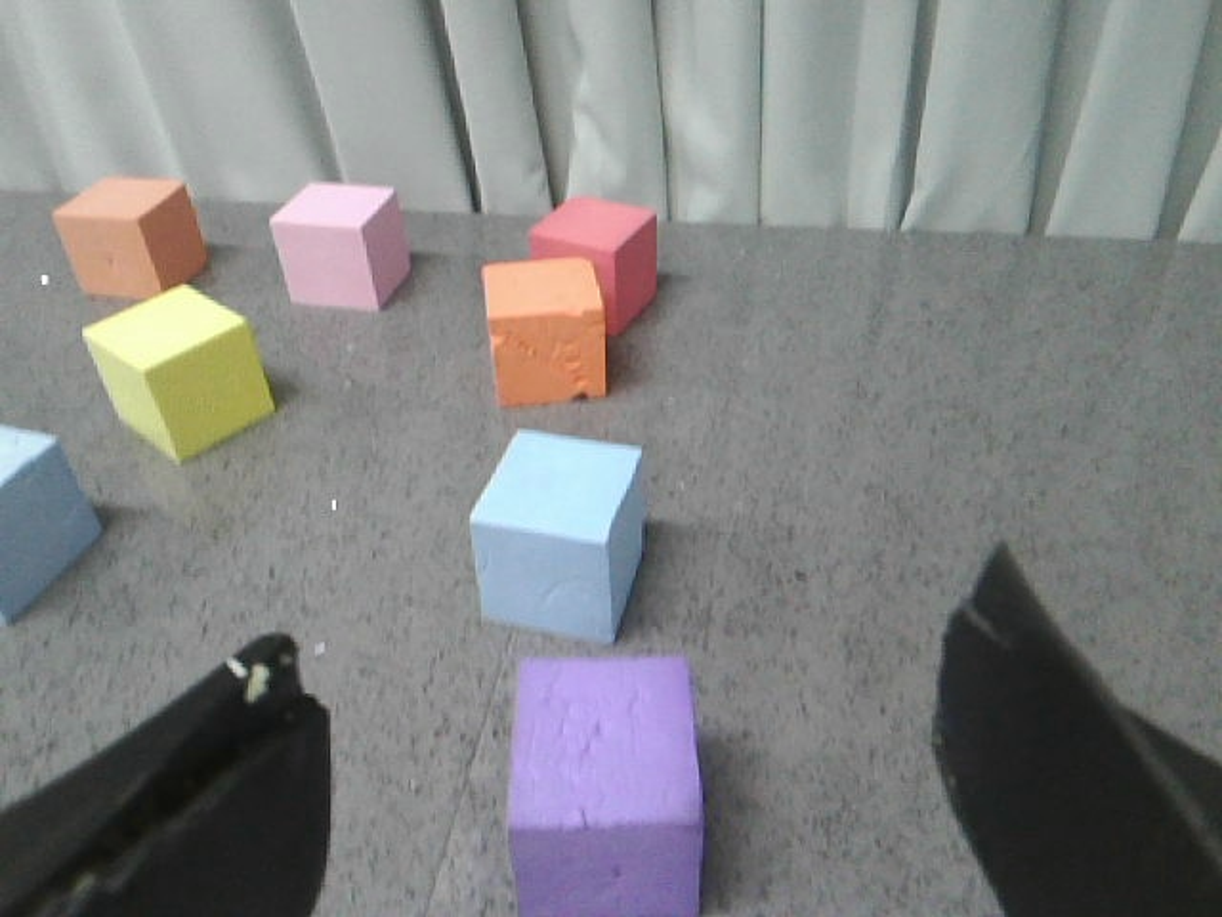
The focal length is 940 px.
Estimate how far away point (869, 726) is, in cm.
36.6
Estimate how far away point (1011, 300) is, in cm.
61.4
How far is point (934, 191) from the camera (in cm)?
67.8
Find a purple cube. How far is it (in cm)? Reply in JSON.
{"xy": [604, 782], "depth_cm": 28.6}
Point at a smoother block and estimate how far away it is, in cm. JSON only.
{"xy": [558, 516], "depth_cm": 37.8}
